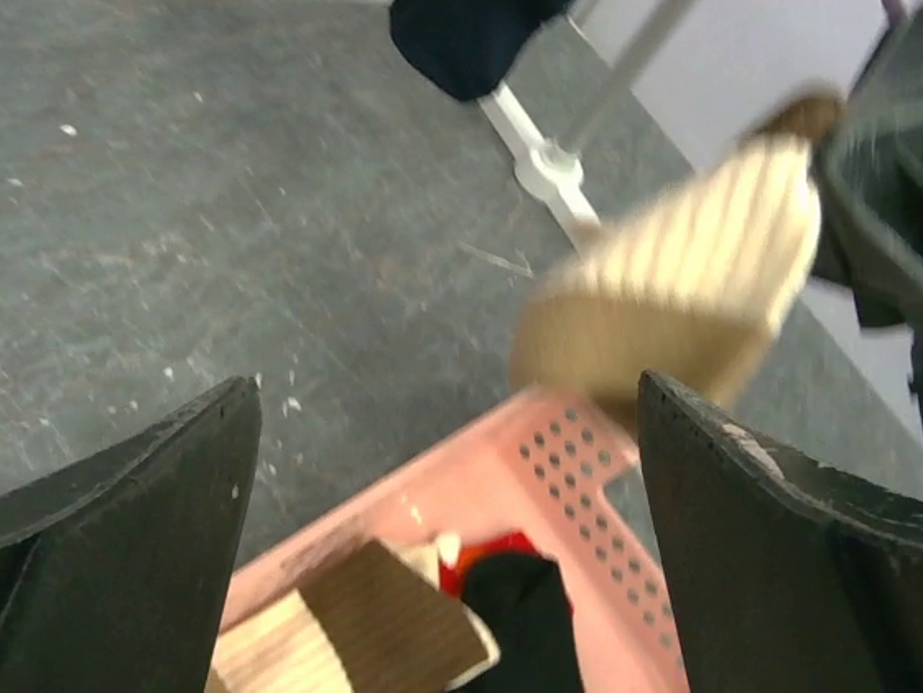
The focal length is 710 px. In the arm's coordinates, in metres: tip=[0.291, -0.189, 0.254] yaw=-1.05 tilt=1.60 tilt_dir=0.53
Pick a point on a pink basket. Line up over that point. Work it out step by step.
Pink basket: pixel (519, 471)
Going straight down, the gripper lands at: (214, 668)
Error right in the image ≈ 0.157 m
Error up in the image ≈ 0.125 m
Image right, in the arm's axes = (cos(yaw), sin(yaw)) = (cos(-1.05), sin(-1.05)) = (0.498, -0.867)
Image up, in the arm's axes = (-sin(yaw), cos(yaw)) = (0.867, 0.498)
Move = error right × image right + error up × image up = 0.157 × (0.498, -0.867) + 0.125 × (0.867, 0.498) = (0.187, -0.074) m
Target = tip + move = (0.291, -0.189) + (0.187, -0.074) = (0.478, -0.263) m
Distance to move = √(0.187² + (-0.074)²) = 0.201 m
Already lined up (within 0.02 m)? 0.201 ≥ 0.02, so no
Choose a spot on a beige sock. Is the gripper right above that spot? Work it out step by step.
Beige sock: pixel (668, 302)
Going straight down, the gripper lands at: (214, 668)
Error right in the image ≈ 0.051 m
Error up in the image ≈ 0.029 m
Image right, in the arm's axes = (cos(yaw), sin(yaw)) = (cos(-1.05), sin(-1.05)) = (0.498, -0.867)
Image up, in the arm's axes = (-sin(yaw), cos(yaw)) = (0.867, 0.498)
Move = error right × image right + error up × image up = 0.051 × (0.498, -0.867) + 0.029 × (0.867, 0.498) = (0.051, -0.030) m
Target = tip + move = (0.291, -0.189) + (0.051, -0.030) = (0.342, -0.219) m
Distance to move = √(0.051² + (-0.030)²) = 0.059 m
Lined up (within 0.02 m)? 0.059 ≥ 0.02, so no
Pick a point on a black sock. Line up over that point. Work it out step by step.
Black sock: pixel (514, 586)
Going straight down, the gripper lands at: (214, 668)
Error right in the image ≈ 0.144 m
Error up in the image ≈ 0.051 m
Image right, in the arm's axes = (cos(yaw), sin(yaw)) = (cos(-1.05), sin(-1.05)) = (0.498, -0.867)
Image up, in the arm's axes = (-sin(yaw), cos(yaw)) = (0.867, 0.498)
Move = error right × image right + error up × image up = 0.144 × (0.498, -0.867) + 0.051 × (0.867, 0.498) = (0.116, -0.099) m
Target = tip + move = (0.291, -0.189) + (0.116, -0.099) = (0.407, -0.288) m
Distance to move = √(0.116² + (-0.099)²) = 0.153 m
Already lined up (within 0.02 m)? 0.153 ≥ 0.02, so no
